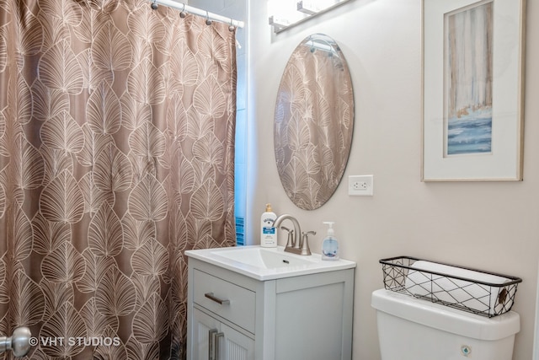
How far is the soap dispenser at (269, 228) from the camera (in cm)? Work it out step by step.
Opposite edges: (268, 203), (268, 247)
Actual size ≈ 21.4 cm
Apparent size = 247 − 203 = 44 px
Focal length ≈ 420 px
Distance from the camera = focal length × actual size ÷ apparent size = 420 × 21.4 ÷ 44 = 204.3 cm
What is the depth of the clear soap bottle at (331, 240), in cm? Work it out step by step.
Opposite edges: (330, 221), (330, 260)
Actual size ≈ 15.7 cm
Apparent size = 260 − 221 = 39 px
Distance from the camera = focal length × actual size ÷ apparent size = 420 × 15.7 ÷ 39 = 169.1 cm
